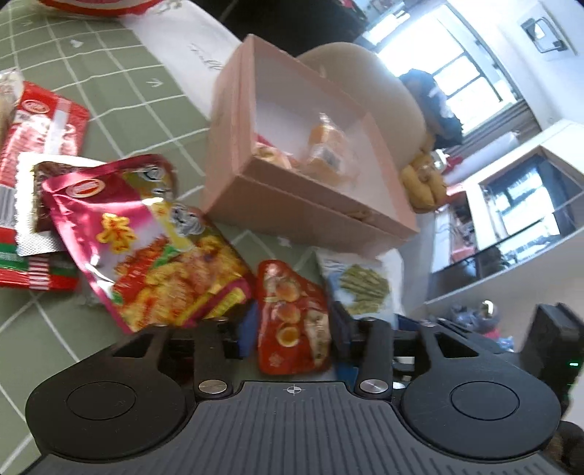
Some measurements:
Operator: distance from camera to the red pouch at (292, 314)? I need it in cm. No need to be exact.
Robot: Looks like 17 cm.
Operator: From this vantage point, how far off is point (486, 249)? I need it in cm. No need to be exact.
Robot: 204 cm, roughly.
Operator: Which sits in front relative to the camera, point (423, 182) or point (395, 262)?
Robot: Point (395, 262), by the look of it.
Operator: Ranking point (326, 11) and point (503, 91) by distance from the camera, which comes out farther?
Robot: Looks like point (503, 91).
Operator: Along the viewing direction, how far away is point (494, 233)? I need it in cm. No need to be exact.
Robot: About 216 cm from the camera.
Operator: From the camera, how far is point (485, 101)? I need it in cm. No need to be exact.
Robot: I'd say 304 cm.
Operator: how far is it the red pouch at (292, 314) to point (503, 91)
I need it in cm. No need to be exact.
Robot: Around 460 cm, point to point.
